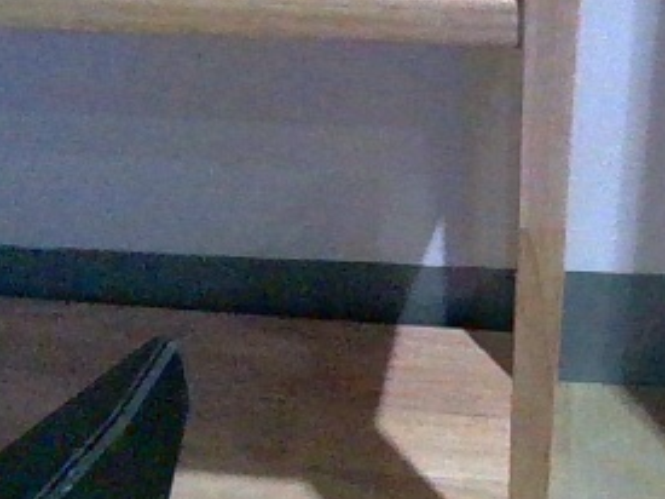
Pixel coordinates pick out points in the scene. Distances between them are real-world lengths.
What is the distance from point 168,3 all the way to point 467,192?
1.342 feet

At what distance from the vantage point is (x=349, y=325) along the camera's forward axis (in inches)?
30.36

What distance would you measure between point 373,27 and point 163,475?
0.23 meters

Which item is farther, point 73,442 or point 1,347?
point 1,347

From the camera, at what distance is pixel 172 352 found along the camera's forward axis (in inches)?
3.90

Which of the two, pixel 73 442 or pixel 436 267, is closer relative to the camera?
pixel 73 442

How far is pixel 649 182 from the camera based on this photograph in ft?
2.18

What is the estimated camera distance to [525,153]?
12.63 inches

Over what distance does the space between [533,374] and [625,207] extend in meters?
0.35

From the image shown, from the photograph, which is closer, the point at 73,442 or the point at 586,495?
the point at 73,442

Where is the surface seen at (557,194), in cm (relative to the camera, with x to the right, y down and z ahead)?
(7.8, -1.9, 32.6)

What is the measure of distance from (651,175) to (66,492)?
0.63 m

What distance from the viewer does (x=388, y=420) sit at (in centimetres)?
68.0

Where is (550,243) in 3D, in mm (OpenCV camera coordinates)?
(77, -2, 334)

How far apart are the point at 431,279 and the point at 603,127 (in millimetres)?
185

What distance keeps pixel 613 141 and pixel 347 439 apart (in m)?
0.27

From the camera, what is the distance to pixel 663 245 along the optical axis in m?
0.70

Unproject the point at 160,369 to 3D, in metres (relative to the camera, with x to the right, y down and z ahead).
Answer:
(-0.016, 0.011, 0.098)

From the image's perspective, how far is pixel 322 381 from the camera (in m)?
0.72

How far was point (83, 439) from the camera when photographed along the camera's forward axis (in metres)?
0.09

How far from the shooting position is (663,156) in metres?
0.65
